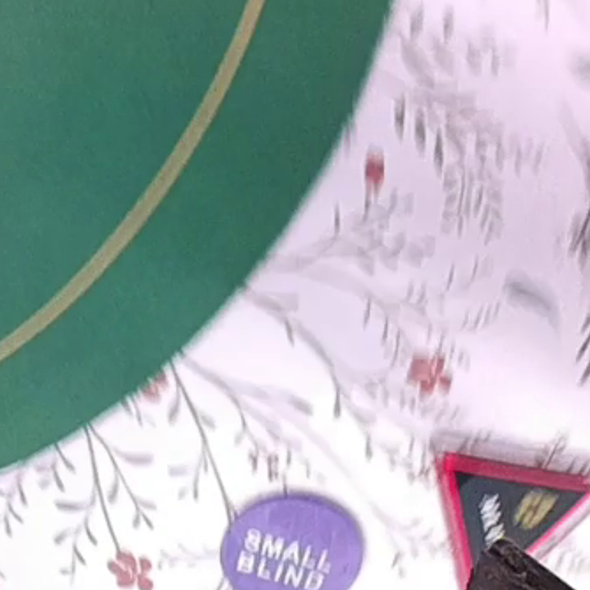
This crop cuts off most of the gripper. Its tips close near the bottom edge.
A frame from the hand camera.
Input: Compute the distance along the gripper's forward axis from the finger tips to the black triangular marker near (x=515, y=506). Report lengths in cm. Round it.
Output: I'd say 6 cm.
Input: State the lateral offset of the black triangular marker near (x=515, y=506) with respect to the gripper tips. Report lengths in cm. Round it.
Output: Estimate: 9 cm to the right.
